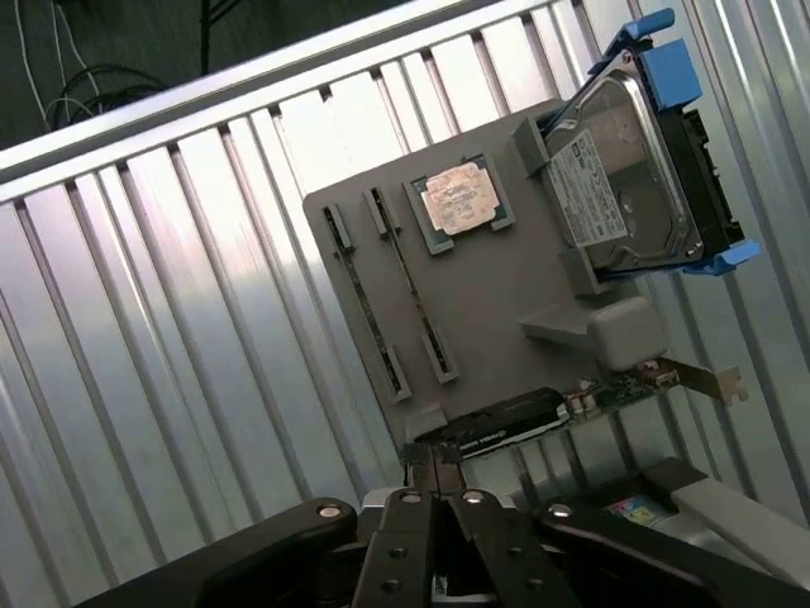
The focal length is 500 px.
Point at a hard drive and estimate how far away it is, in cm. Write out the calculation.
Pixel: (639, 199)
Edge pixels: (594, 76), (664, 266)
Span in the image = √((664 - 594)² + (266 - 76)²) = 202 px
Physical span ≈ 10.2 cm
Depth = focal length · physical span / span in the image = 500 · 10.2 / 202 = 25.2 cm
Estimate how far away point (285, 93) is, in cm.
36.6
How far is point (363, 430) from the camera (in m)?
0.371
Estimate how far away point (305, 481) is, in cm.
37.2
